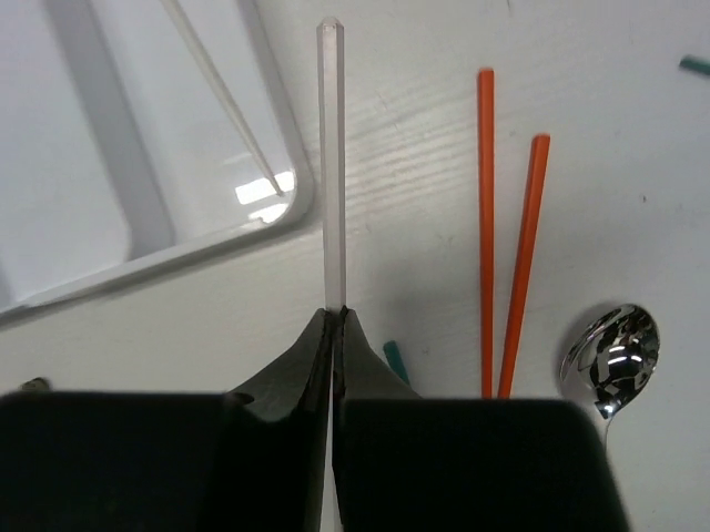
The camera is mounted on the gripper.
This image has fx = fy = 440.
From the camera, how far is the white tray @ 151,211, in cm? about 21 cm
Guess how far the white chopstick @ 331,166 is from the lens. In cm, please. about 21 cm
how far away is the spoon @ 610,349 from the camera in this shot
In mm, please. about 190 mm
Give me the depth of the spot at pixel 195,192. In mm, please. about 222 mm
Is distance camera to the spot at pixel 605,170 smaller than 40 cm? yes
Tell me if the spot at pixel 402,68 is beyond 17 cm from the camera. yes
